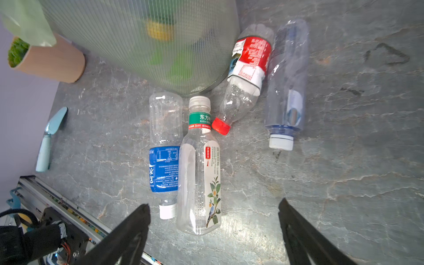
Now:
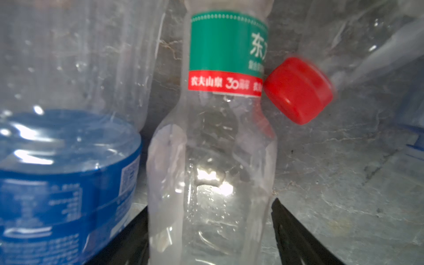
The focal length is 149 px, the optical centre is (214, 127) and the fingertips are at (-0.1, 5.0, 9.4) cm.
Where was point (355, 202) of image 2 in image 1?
[276, 172]
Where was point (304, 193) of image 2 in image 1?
[248, 170]
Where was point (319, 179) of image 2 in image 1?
[253, 162]
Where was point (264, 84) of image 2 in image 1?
[209, 125]
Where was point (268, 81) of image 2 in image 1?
[211, 124]
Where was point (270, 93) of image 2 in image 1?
[212, 127]
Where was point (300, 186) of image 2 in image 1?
[246, 167]
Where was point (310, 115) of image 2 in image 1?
[223, 130]
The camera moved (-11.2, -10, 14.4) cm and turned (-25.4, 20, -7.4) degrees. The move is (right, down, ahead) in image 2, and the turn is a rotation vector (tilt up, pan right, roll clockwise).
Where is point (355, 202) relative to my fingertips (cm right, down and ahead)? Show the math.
Match in image 1: (276, 172)
Lens distortion: small
Corrected for the turn = (276, 172) rotated by (25.4, -20, 7.4) degrees = (218, 107)
Parallax in x = 218 - 355 = -137 px
Pixels from centre = 218 - 214 = 4 px
Depth = (focal length * move right - pixels from centre * move ahead) / parallax = (149 * (-11.2) - 4 * 14.4) / (-137) = (-1668.8 - 57.6) / (-137) = -1726.4 / (-137) = 12.6 cm
Right of the camera ≈ 11.9 cm
Down from the camera ≈ 5.9 cm
Offset = (right, down, depth) - fingertips = (11.9, 5.9, 12.6) - (-0.1, 5.0, 9.4) = (12.0, 0.9, 3.2) cm
Between the fingers? no
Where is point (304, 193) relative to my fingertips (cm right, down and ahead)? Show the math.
Match in image 1: (248, 170)
Lens distortion: small
Corrected for the turn = (248, 170) rotated by (25.4, -20, 7.4) degrees = (193, 102)
Parallax in x = 193 - 304 = -111 px
Pixels from centre = 193 - 214 = -21 px
Depth = (focal length * move right - pixels from centre * move ahead) / parallax = (149 * (-11.2) - (-21) * 14.4) / (-111) = (-1668.8 - (-302.4)) / (-111) = -1366.4 / (-111) = 12.3 cm
Right of the camera ≈ 7.4 cm
Down from the camera ≈ 5.1 cm
Offset = (right, down, depth) - fingertips = (7.4, 5.1, 12.3) - (-0.1, 5.0, 9.4) = (7.5, 0.1, 2.9) cm
Between the fingers? no
